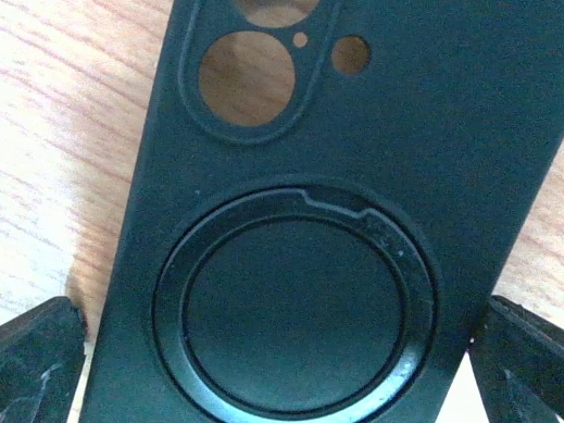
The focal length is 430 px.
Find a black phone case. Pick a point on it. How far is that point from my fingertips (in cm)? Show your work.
Where the fingertips would meet: at (276, 323), depth ~ 9.5 cm
Black phone case: at (311, 256), depth ~ 8.1 cm
Forward = object depth - fingertip depth = 8.1 - 9.5 = -1.4 cm
Right of the fingertips ~ 0.7 cm
Down from the fingertips ~ -1.8 cm
Distance = sqrt(forward**2 + right**2 + down**2) = sqrt((-1.4)**2 + 0.7**2 + (-1.8)**2) = 2.4 cm
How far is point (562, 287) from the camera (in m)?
0.098
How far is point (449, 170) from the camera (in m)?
0.078
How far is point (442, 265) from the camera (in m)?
0.083
